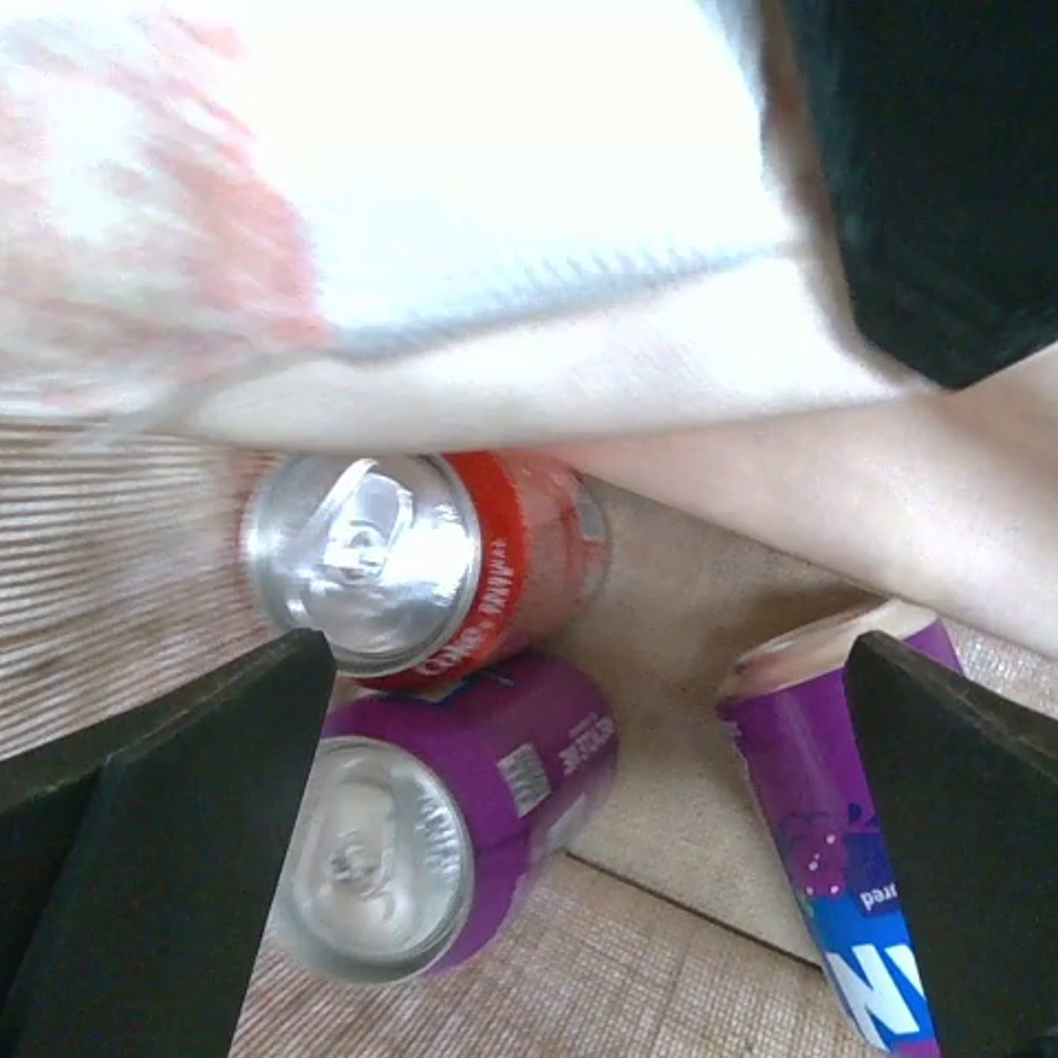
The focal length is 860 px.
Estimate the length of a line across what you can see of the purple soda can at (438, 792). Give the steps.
Actual span ≈ 10.1 cm
Endpoints: (304, 962), (548, 654)
Apparent span = √((548 − 304)² + (962 − 654)²) = 393 px
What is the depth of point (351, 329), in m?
0.07
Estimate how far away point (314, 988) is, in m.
0.20
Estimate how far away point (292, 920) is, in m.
0.18
